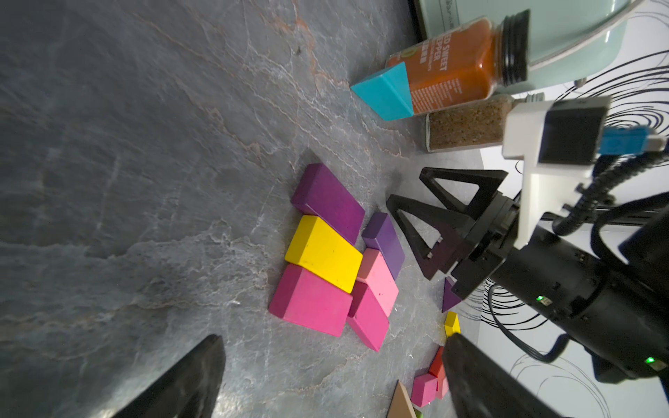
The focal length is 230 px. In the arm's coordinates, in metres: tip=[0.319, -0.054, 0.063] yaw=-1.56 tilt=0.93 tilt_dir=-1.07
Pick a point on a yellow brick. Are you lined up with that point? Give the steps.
Yellow brick: pixel (319, 250)
Going straight down, the gripper lands at: (255, 301)
Error right in the picture ~ 0.036 m
Error up in the picture ~ 0.023 m
Picture right, in the arm's axes = (cos(yaw), sin(yaw)) = (cos(-1.56), sin(-1.56)) = (0.011, -1.000)
Picture up, in the arm's axes = (-sin(yaw), cos(yaw)) = (1.000, 0.011)
Move = error right * picture right + error up * picture up = 0.036 * (0.011, -1.000) + 0.023 * (1.000, 0.011) = (0.023, -0.036) m
Goal = tip + move = (0.319, -0.054) + (0.023, -0.036) = (0.342, -0.090) m
Distance to move = sqrt(0.023**2 + (-0.036)**2) = 0.043 m
Lined up (within 0.02 m)? 0.043 >= 0.02, so no
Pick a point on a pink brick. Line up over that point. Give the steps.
Pink brick: pixel (310, 302)
Going straight down, the gripper lands at: (255, 301)
Error right in the picture ~ 0.028 m
Error up in the picture ~ -0.006 m
Picture right, in the arm's axes = (cos(yaw), sin(yaw)) = (cos(-1.56), sin(-1.56)) = (0.011, -1.000)
Picture up, in the arm's axes = (-sin(yaw), cos(yaw)) = (1.000, 0.011)
Move = error right * picture right + error up * picture up = 0.028 * (0.011, -1.000) + (-0.006) * (1.000, 0.011) = (-0.006, -0.028) m
Goal = tip + move = (0.319, -0.054) + (-0.006, -0.028) = (0.313, -0.082) m
Distance to move = sqrt((-0.006)**2 + (-0.028)**2) = 0.029 m
Lined up to begin with (within 0.02 m)? 0.029 >= 0.02, so no
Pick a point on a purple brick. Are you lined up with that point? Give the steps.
Purple brick: pixel (321, 198)
Going straight down, the gripper lands at: (255, 301)
Error right in the picture ~ 0.039 m
Error up in the picture ~ 0.054 m
Picture right, in the arm's axes = (cos(yaw), sin(yaw)) = (cos(-1.56), sin(-1.56)) = (0.011, -1.000)
Picture up, in the arm's axes = (-sin(yaw), cos(yaw)) = (1.000, 0.011)
Move = error right * picture right + error up * picture up = 0.039 * (0.011, -1.000) + 0.054 * (1.000, 0.011) = (0.054, -0.038) m
Goal = tip + move = (0.319, -0.054) + (0.054, -0.038) = (0.373, -0.092) m
Distance to move = sqrt(0.054**2 + (-0.038)**2) = 0.066 m
Lined up (within 0.02 m)? 0.066 >= 0.02, so no
